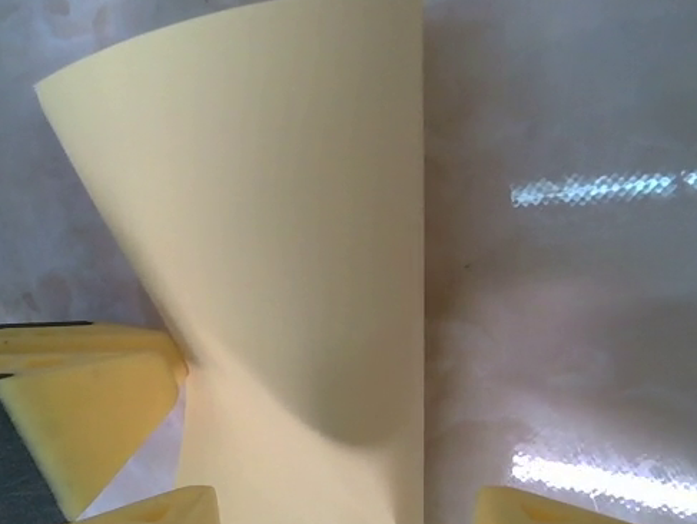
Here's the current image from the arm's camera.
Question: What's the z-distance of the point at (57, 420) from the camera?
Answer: 0.108 meters

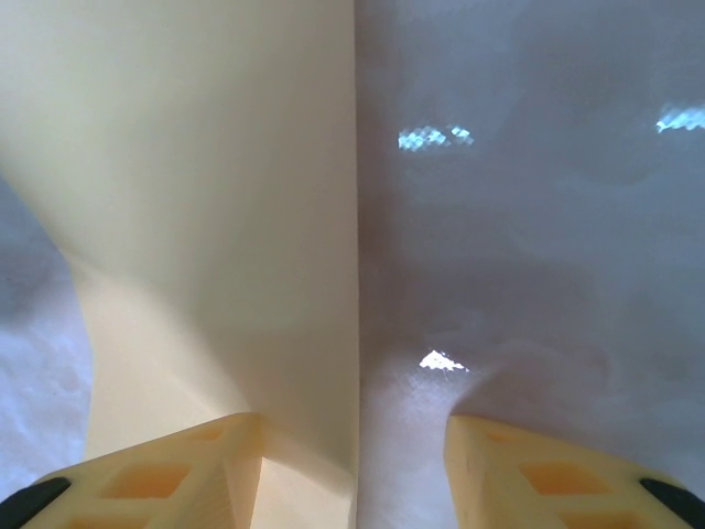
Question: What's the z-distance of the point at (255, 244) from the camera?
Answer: 0.088 meters

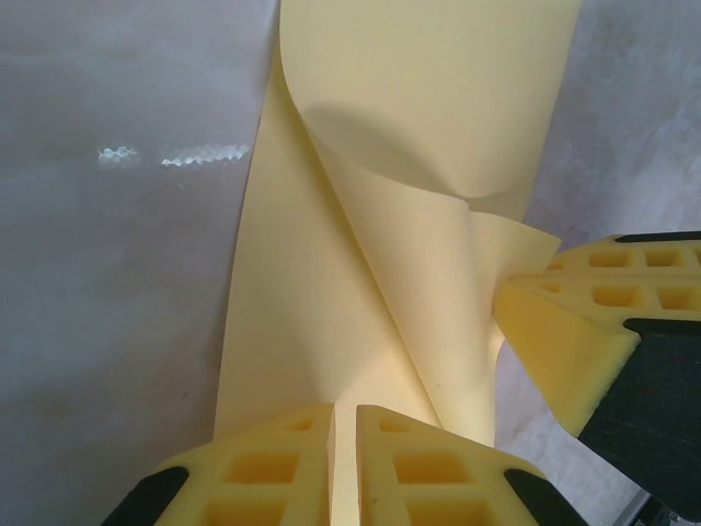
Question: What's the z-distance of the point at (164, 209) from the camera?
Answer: 0.072 meters

